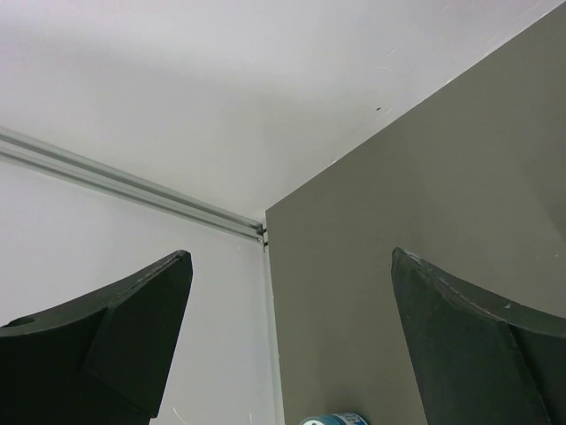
### Depth check: is the surface at (x=48, y=50) in front of the surface at (x=372, y=112) from the camera's point of view? (Y/N)
Y.

### depth of the surface at (x=500, y=102)
Use centimetres.
39.8 centimetres.

### Would you say the surface at (x=43, y=42) or the surface at (x=198, y=176) is farther from the camera?
The surface at (x=198, y=176).

### Could you estimate how far the surface at (x=309, y=46) is from the camera, in centimetres?
40.0 centimetres.

### How far off is the surface at (x=425, y=136) from whoever took this picture, in centimetres?
46.0 centimetres.

